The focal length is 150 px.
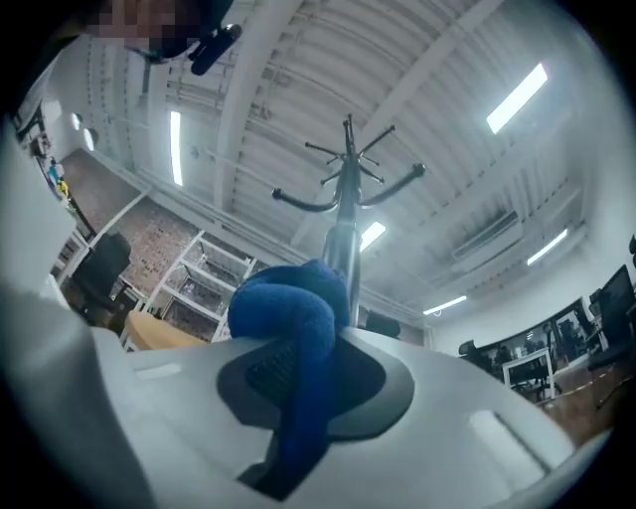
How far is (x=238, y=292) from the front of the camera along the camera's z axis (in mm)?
89

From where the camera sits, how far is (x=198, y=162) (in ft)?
6.735

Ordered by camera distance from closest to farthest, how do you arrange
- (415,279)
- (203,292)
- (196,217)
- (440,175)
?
(440,175)
(203,292)
(196,217)
(415,279)

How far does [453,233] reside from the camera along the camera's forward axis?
216.4 centimetres

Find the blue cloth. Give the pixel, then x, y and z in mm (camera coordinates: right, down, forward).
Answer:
(315, 343), at (-2, 50, 75)

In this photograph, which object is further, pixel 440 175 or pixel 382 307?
pixel 382 307

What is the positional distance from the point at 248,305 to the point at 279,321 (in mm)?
21

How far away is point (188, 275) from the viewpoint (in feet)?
6.600

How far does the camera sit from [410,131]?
1.363 meters

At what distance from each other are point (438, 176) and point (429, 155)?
0.337 metres

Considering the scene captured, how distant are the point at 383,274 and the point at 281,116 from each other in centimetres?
357.3

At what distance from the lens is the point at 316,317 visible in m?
0.080

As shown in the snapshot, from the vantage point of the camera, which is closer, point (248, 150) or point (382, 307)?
point (248, 150)

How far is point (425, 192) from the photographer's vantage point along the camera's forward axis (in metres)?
1.862

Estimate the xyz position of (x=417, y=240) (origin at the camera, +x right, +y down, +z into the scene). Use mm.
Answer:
(1617, -195, 2234)

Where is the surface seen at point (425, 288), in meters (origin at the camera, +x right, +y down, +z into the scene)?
(2.589, 0.905, 3.194)

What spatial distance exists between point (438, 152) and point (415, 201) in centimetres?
77.4

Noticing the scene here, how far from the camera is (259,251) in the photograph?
299.1 cm

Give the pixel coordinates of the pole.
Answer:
(340,250)
